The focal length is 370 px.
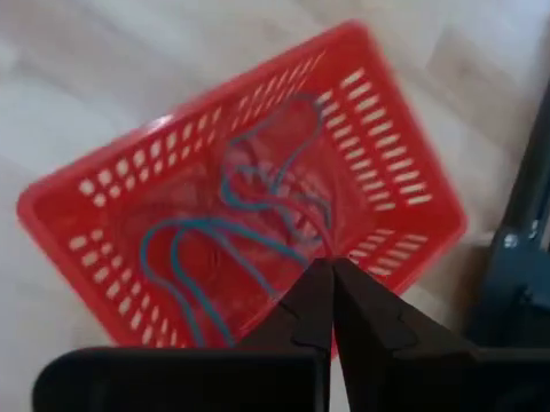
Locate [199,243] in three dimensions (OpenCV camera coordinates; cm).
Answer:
(-3.7, 1.9, 18.9)

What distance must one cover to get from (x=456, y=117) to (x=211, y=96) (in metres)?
0.191

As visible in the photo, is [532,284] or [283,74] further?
[532,284]

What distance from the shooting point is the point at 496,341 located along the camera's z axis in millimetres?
214

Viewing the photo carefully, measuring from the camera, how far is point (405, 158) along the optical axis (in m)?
0.186

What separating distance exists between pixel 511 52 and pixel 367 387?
30.8 cm

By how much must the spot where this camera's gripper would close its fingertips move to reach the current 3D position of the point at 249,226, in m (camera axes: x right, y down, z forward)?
(-0.030, -0.009, 0.089)

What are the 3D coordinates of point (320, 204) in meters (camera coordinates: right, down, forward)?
(0.026, -0.001, 0.212)

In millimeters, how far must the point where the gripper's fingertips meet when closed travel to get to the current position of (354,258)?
103

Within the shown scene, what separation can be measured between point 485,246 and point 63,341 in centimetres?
26.1

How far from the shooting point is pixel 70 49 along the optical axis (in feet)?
0.580

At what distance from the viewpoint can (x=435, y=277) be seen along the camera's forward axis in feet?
0.790

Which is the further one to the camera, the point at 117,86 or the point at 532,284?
the point at 532,284

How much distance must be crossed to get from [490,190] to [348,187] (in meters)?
0.122

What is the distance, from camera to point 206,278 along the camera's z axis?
0.189 metres

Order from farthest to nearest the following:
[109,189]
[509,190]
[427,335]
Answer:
[509,190] > [109,189] > [427,335]

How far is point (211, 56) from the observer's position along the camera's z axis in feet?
0.652

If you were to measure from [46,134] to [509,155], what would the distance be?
0.970ft

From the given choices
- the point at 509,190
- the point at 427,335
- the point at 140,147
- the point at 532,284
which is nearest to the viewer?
the point at 427,335

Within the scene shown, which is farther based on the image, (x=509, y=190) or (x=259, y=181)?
(x=509, y=190)

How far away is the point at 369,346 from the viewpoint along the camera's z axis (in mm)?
69

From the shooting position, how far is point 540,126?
276 mm

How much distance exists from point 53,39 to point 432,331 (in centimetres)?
19.6

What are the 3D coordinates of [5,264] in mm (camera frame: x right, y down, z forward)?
(-115, 25, 164)

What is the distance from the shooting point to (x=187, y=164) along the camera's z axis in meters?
0.187

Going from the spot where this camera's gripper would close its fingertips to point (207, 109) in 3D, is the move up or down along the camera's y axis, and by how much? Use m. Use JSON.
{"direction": "up", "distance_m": 0.056}

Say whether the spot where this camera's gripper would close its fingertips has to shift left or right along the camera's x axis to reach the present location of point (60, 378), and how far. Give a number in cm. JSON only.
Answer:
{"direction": "left", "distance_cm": 3.8}
